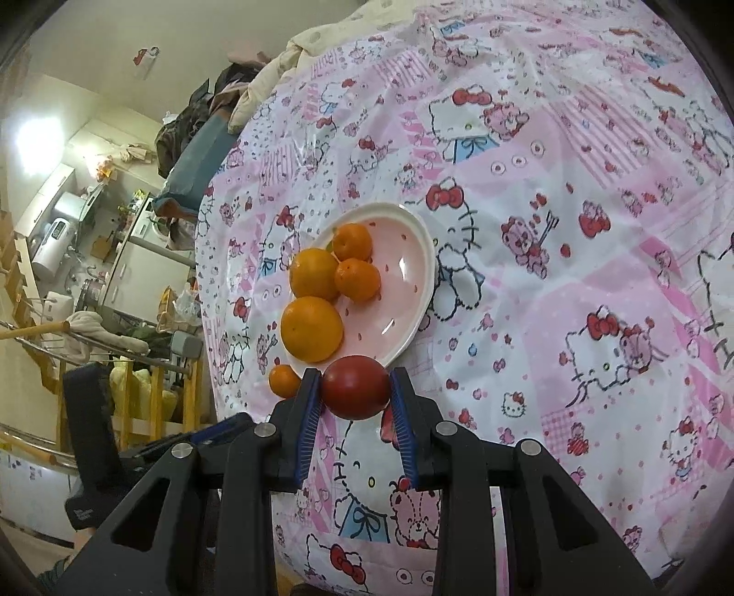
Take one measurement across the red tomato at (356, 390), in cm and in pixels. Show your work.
Physical size: about 2.7 cm
Endpoints: (356, 355), (356, 419)
Apparent size = 419 - 355 = 64 px
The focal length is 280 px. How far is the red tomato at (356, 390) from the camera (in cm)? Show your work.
Depth = focal length * physical size / apparent size = 280 * 2.7 / 64 = 11.8 cm
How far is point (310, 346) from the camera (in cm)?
26.3
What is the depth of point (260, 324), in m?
0.366
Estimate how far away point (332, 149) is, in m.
0.399
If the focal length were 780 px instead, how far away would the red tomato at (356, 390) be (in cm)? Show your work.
Depth = focal length * physical size / apparent size = 780 * 2.7 / 64 = 32.9 cm
